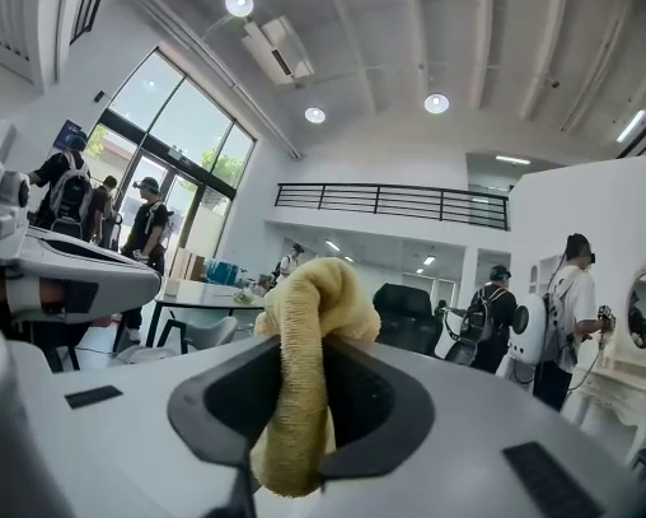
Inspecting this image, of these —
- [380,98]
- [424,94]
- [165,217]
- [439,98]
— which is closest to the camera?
[165,217]

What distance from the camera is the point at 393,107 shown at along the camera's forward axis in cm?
435.0

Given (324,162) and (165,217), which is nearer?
(165,217)

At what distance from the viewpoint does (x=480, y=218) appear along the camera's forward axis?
3529mm

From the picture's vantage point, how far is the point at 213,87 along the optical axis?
288.2cm

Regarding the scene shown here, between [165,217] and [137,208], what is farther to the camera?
[137,208]

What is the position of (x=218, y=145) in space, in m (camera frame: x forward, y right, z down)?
(3.819, -2.556, -2.772)

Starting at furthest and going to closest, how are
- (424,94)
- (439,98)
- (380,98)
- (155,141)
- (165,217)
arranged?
(380,98) > (424,94) > (439,98) > (155,141) > (165,217)

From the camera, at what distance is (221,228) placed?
4.558m

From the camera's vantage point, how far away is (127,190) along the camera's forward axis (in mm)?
2324

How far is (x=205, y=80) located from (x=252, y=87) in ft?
4.054

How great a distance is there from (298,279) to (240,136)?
588.2 centimetres

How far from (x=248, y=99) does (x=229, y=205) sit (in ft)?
9.108

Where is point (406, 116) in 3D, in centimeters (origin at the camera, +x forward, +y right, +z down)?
(440.0, 244.8, -392.8)

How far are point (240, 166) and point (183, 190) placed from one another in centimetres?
184.4

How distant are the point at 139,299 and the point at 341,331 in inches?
5.29

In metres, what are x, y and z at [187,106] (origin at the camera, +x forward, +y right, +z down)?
(2.790, -2.889, -3.282)

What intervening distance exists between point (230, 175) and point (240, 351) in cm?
546.7

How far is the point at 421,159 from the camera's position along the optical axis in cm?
418.7

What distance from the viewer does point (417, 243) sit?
414.3cm

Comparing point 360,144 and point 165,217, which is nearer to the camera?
point 165,217

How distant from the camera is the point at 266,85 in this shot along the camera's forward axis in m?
3.849

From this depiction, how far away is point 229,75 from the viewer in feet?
9.139
